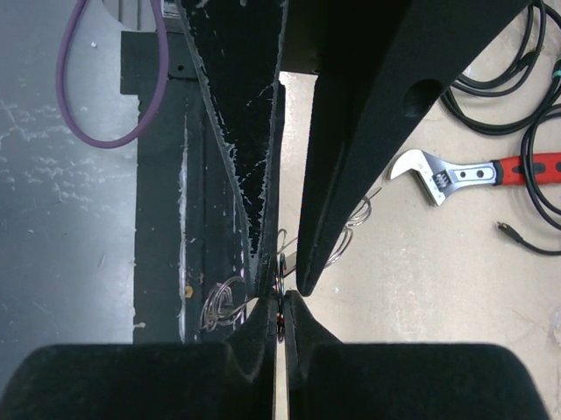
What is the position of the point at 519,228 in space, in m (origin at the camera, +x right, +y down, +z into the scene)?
(0.275, 0.022, 0.430)

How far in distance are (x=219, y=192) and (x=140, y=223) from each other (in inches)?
3.35

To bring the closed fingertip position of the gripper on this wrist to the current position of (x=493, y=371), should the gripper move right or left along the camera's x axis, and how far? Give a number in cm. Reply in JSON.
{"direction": "right", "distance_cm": 1.8}

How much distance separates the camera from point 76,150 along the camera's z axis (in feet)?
1.264

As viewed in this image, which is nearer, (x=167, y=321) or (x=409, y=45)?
(x=409, y=45)

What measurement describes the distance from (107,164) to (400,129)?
14.40 inches

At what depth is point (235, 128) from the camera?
0.273 feet

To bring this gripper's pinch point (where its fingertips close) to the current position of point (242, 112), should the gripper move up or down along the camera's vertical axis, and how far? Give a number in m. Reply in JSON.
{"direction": "up", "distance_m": 0.049}

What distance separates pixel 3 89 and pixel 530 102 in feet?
1.876

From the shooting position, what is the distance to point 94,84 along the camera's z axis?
390mm

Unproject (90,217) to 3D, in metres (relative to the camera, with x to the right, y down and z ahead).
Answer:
(-0.190, 0.008, 0.383)

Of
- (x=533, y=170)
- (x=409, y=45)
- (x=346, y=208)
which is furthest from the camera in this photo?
(x=533, y=170)

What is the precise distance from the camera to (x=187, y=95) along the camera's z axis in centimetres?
39.9

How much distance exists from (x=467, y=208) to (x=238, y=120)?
409 mm

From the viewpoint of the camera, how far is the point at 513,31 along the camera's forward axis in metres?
0.441

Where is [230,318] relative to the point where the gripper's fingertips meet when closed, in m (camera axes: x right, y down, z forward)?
(-0.052, 0.084, 0.244)

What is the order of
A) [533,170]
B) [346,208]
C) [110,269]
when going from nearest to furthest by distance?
[346,208] → [110,269] → [533,170]

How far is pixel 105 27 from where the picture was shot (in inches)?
15.51

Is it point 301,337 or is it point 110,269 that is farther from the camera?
point 110,269

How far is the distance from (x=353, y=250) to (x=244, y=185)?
333 mm

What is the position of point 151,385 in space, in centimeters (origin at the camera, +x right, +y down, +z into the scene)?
(-1.1, 1.5, 3.2)

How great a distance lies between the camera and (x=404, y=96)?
0.256 ft

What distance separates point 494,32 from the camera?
0.065 metres

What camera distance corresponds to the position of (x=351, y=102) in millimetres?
80

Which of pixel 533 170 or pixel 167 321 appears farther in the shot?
pixel 533 170

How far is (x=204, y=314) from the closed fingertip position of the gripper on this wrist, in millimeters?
266

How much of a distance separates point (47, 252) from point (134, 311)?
103mm
